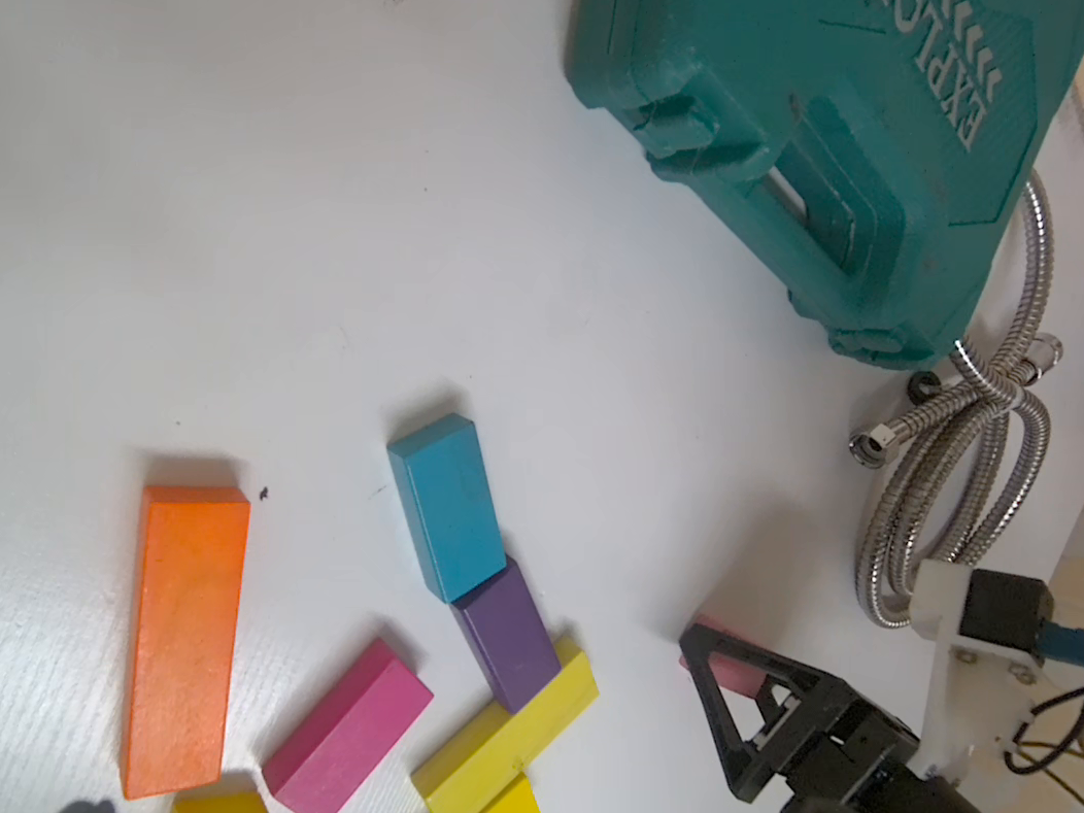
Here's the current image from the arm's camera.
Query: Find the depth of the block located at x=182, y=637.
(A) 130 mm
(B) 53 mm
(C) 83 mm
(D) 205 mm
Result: (D)
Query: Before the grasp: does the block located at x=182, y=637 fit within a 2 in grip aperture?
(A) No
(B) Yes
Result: (B)
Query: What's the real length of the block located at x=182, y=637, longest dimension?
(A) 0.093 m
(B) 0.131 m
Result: (A)
